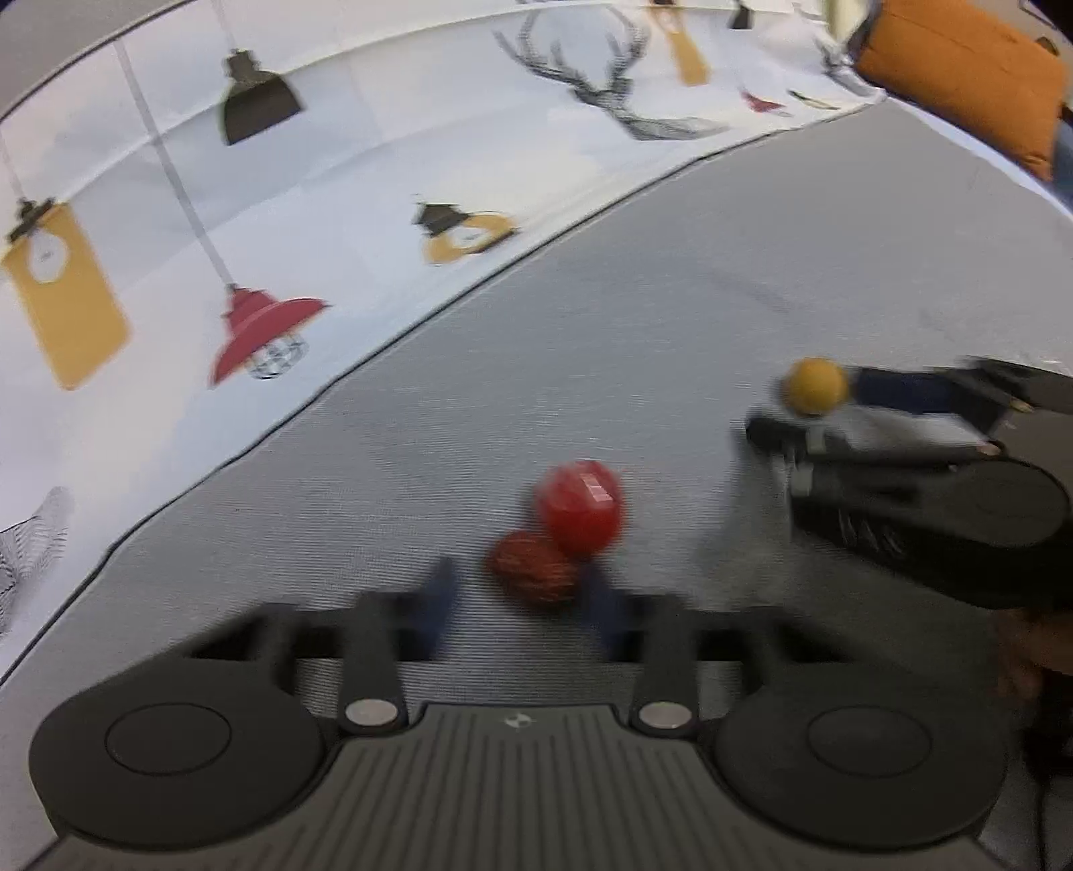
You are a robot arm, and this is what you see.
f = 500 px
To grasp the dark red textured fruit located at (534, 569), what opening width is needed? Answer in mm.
30mm.
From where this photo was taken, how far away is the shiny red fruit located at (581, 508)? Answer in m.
0.160m.
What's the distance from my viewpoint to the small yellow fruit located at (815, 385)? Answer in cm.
19.1cm.
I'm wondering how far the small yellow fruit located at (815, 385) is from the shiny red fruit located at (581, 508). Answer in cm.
12.3cm.
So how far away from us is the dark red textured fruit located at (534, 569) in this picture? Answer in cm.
15.6cm.
